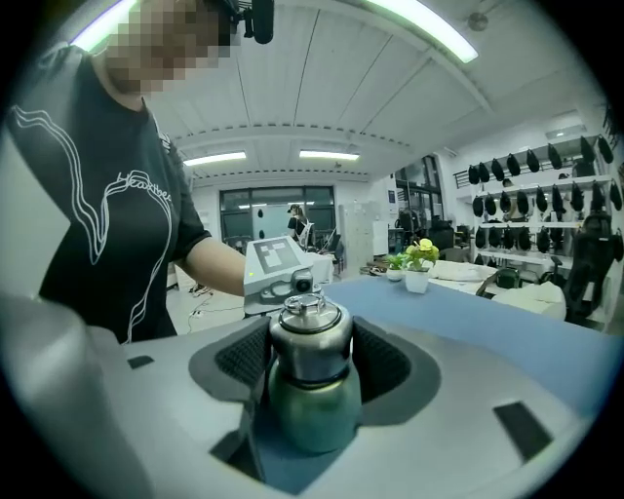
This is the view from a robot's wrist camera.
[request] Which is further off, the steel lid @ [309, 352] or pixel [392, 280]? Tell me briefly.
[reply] From the camera's viewpoint, the farther of the steel lid @ [309, 352] and pixel [392, 280] is pixel [392, 280].
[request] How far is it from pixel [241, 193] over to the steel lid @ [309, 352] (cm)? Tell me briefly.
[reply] The vector from pixel [241, 193] to the steel lid @ [309, 352] has a length of 486 centimeters.
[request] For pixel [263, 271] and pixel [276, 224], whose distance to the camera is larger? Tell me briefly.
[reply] Between pixel [263, 271] and pixel [276, 224], the more distant from the lens is pixel [276, 224].
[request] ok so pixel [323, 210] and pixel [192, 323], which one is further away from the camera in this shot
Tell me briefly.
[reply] In this photo, of pixel [323, 210] and pixel [192, 323], the more distant one is pixel [323, 210].
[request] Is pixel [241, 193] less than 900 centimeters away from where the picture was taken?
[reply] Yes
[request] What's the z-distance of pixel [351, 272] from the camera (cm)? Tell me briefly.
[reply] Pixel [351, 272] is at a depth of 373 centimeters.
